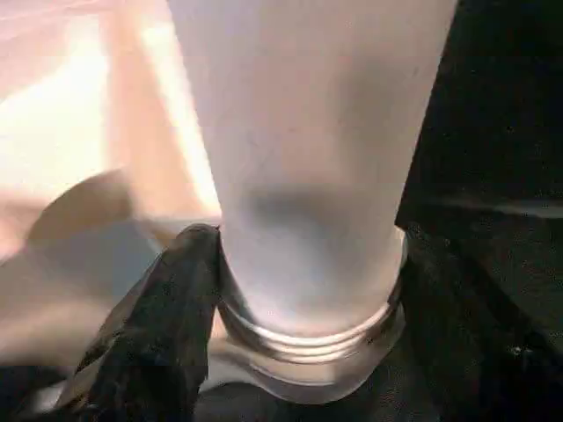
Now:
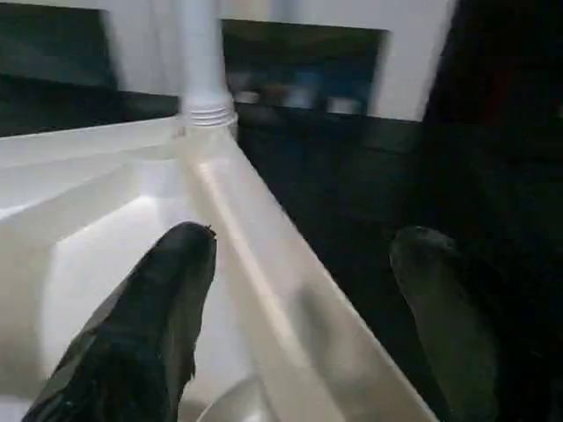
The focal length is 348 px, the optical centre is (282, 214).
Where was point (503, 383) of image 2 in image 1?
on the gripper
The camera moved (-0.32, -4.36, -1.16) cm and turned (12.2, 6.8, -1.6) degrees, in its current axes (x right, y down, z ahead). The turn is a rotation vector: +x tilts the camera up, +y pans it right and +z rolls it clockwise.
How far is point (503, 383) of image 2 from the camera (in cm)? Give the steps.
Same point in image 1: it moves with the camera, so can't triangulate
Depth by eye: about 6.2 cm
